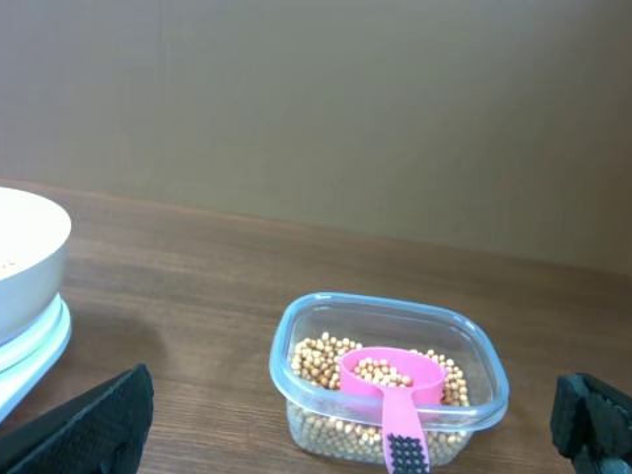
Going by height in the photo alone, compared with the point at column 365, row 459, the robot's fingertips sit higher.
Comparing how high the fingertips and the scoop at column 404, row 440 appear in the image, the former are higher.
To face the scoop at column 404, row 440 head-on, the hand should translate 2 cm to the right and 11 cm down.
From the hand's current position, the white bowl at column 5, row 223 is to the left.
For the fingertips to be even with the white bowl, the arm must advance 24 cm.
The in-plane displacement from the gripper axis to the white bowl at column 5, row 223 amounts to 29 cm to the left and 6 cm down.
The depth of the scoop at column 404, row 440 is 21 cm.
